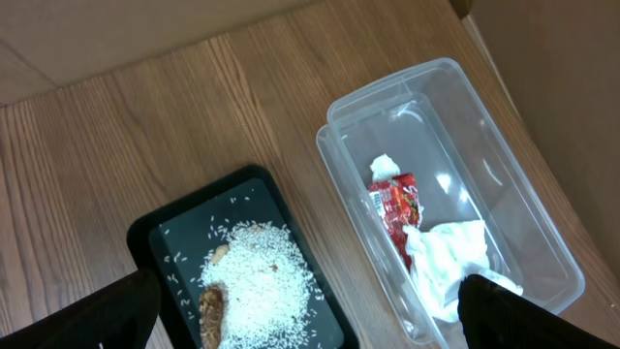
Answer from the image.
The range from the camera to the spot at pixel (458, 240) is 17in.
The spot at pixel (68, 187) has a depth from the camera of 16in.
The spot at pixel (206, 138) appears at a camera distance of 17in.
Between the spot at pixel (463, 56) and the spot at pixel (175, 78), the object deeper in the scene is the spot at pixel (463, 56).
